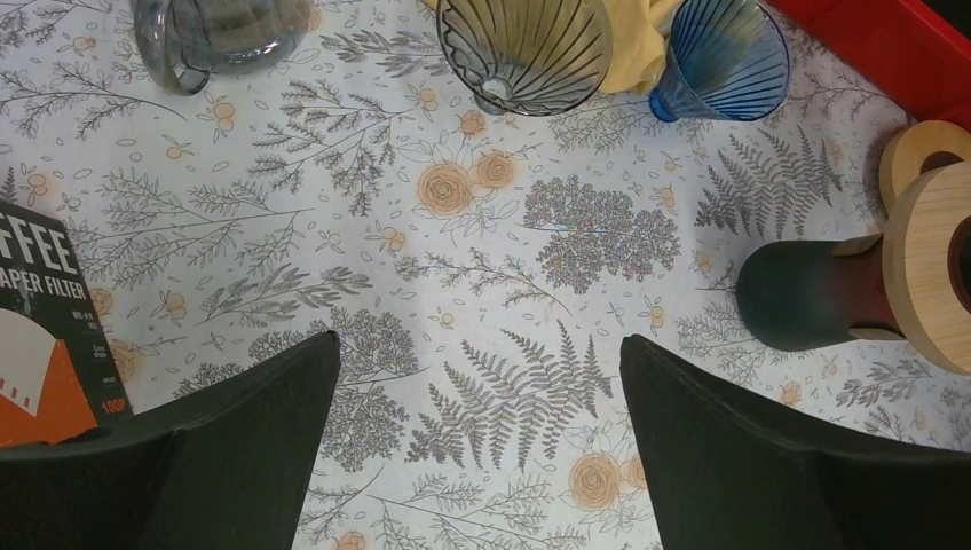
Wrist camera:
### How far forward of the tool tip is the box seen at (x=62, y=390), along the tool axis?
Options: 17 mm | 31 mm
31 mm

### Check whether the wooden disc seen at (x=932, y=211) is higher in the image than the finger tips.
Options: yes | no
yes

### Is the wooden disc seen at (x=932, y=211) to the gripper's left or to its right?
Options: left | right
right

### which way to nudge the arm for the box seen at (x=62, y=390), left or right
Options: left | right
left

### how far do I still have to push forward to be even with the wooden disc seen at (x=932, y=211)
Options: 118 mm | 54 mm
118 mm

